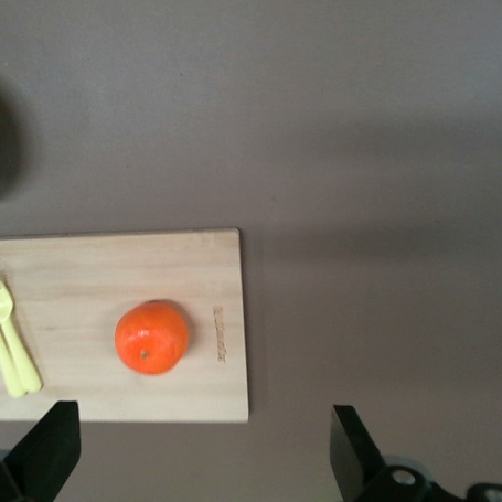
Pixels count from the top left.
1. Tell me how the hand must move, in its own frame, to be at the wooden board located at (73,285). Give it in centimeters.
Left by 16.6 centimeters, up by 1.5 centimeters, forward by 30.9 centimeters
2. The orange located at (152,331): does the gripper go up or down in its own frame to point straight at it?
Down
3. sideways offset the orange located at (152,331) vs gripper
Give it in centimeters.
Left by 7.0 centimeters
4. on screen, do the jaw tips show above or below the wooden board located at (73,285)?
Below
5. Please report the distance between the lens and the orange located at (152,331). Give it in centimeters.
42.6 centimeters
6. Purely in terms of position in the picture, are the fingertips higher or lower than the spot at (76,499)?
Higher
